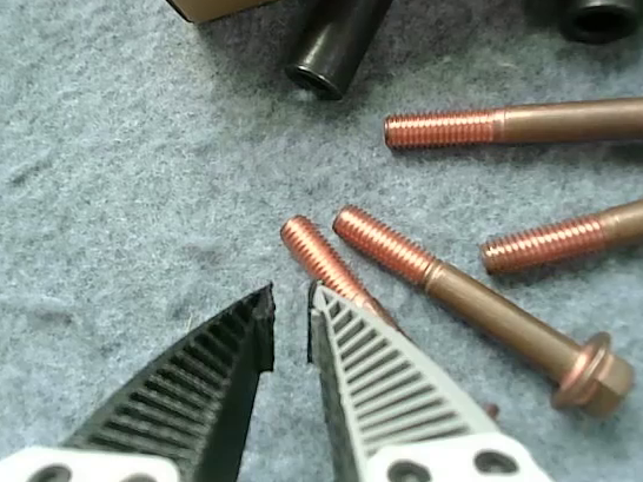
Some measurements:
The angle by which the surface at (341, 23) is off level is 6°.
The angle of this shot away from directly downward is 13°.
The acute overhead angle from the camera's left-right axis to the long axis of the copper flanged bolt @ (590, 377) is 29°.
